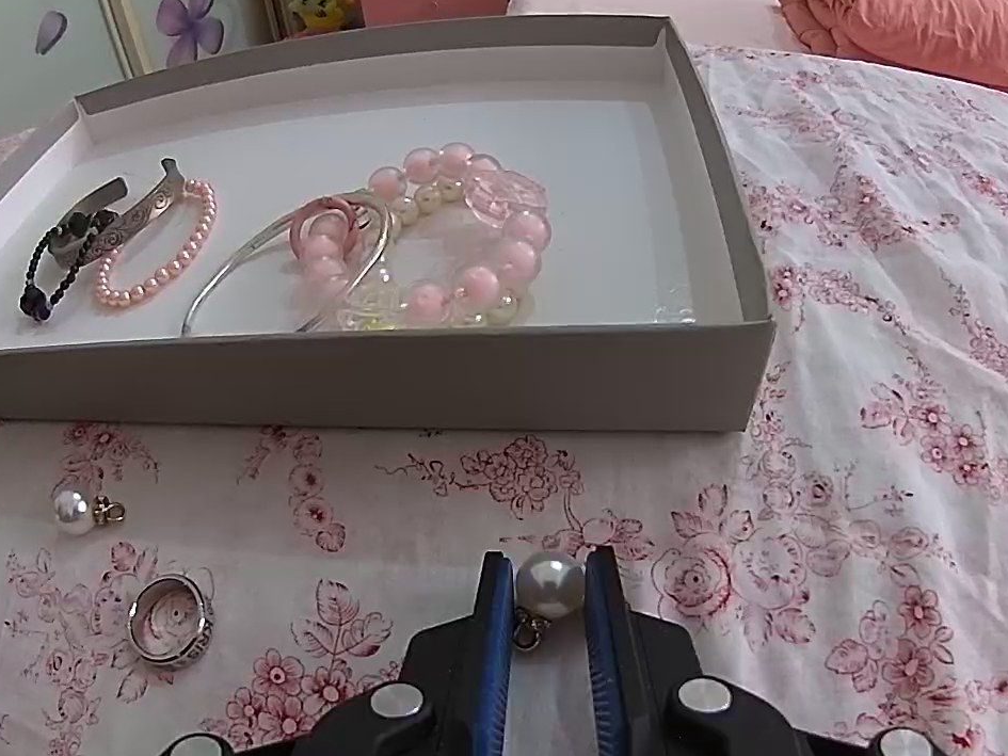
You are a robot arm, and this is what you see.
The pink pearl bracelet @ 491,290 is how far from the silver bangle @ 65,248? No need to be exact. About 184 mm apart.
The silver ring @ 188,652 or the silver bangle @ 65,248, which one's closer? Going with the silver ring.
